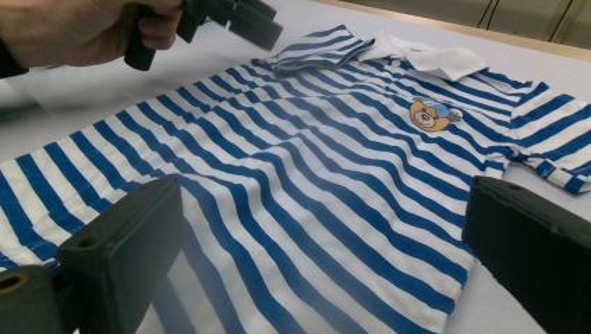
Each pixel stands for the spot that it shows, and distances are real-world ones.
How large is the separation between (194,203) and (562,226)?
0.137 m

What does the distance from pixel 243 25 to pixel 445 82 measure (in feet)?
0.624

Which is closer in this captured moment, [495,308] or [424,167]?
[495,308]

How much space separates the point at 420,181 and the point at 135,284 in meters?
0.174

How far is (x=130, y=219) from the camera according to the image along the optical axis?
0.063 metres

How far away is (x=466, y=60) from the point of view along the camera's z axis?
0.285 meters

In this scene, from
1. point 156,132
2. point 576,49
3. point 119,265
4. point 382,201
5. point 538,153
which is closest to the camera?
point 119,265

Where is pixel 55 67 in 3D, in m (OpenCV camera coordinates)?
(-0.280, -0.115, 0.351)

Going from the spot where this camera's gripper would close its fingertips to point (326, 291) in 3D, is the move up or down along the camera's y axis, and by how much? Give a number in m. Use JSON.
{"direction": "down", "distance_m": 0.052}

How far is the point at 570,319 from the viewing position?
2.46 inches

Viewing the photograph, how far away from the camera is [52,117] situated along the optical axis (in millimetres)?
272

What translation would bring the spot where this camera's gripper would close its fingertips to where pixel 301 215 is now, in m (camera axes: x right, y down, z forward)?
(-0.005, 0.021, 0.059)

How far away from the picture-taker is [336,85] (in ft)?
0.963

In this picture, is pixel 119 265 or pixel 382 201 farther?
pixel 382 201

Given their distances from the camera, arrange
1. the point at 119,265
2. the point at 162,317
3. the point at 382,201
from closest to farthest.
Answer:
the point at 119,265 → the point at 162,317 → the point at 382,201

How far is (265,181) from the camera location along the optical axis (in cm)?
17.9

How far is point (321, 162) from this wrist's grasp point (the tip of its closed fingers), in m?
0.097

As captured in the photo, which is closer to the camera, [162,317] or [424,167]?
[162,317]

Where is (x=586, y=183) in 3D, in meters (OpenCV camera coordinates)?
(0.175, 0.010, 0.181)

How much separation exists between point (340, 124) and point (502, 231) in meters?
0.170

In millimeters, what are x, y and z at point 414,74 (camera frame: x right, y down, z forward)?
(116, -89, 294)

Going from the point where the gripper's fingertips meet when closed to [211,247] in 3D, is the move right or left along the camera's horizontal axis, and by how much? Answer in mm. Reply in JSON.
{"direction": "left", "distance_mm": 47}

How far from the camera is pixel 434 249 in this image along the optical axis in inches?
6.04

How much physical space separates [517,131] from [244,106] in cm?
21.6

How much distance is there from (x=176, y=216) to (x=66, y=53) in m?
0.248

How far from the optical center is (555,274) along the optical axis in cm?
6.5

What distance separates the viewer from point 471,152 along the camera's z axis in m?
0.208
